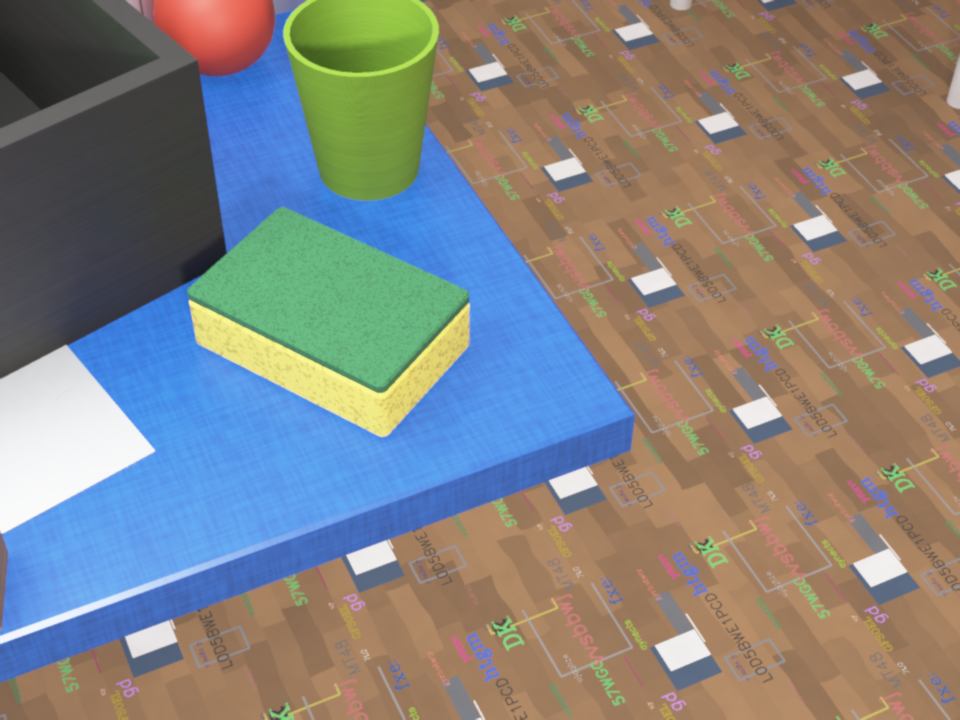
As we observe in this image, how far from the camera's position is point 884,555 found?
140.4 centimetres

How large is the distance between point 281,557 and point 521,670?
27.59 inches

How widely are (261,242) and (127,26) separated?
11.3 cm

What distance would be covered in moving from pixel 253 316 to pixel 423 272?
0.080 m

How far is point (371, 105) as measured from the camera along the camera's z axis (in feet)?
2.417

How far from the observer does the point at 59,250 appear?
68.2 cm

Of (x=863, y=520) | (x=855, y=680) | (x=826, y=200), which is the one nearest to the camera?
(x=855, y=680)

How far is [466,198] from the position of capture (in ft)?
2.602

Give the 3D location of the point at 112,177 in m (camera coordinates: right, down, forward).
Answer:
(-0.162, -0.080, 0.678)

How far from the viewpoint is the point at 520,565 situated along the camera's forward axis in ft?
4.570

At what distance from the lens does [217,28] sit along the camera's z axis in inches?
32.29

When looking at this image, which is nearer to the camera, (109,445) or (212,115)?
(109,445)

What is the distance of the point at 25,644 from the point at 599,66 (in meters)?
1.424

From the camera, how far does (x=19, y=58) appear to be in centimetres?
82.3

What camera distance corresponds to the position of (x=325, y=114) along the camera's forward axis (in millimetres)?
748

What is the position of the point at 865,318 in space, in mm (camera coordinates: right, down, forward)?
(404, -44, 1614)

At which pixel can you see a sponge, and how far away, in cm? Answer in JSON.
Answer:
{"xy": [331, 319], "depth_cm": 68.2}

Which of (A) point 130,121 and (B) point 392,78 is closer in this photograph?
(A) point 130,121
